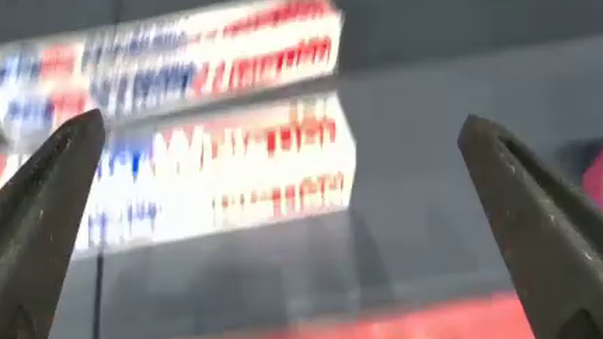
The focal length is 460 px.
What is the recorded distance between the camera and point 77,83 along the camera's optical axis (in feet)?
0.786

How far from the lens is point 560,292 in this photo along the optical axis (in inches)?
3.56

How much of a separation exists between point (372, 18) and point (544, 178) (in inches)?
10.05

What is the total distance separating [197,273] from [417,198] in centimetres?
11.6

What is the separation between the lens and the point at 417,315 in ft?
0.677

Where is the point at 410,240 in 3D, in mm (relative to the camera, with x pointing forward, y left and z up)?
(227, -51, -34)

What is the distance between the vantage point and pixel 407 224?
23.2 cm

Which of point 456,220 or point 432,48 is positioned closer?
point 456,220

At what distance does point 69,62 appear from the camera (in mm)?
242

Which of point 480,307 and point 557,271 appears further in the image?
point 480,307

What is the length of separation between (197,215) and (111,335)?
6.4 centimetres

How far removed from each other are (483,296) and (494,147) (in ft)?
0.401

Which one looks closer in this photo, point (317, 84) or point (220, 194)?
point (220, 194)

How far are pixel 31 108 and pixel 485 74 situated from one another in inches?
10.73

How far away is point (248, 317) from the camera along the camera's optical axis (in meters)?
0.201

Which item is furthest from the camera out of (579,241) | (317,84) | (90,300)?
(317,84)

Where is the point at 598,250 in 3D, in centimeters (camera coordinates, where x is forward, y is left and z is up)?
(8.9, -5.3, -1.4)

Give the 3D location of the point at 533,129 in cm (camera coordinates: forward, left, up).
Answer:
(27.3, -12.9, 2.3)

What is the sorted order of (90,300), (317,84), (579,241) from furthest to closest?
(317,84) → (90,300) → (579,241)

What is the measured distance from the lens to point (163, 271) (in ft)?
0.697

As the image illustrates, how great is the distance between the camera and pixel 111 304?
20.2 cm

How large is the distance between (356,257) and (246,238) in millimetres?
53

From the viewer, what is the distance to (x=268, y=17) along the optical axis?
10.39 inches
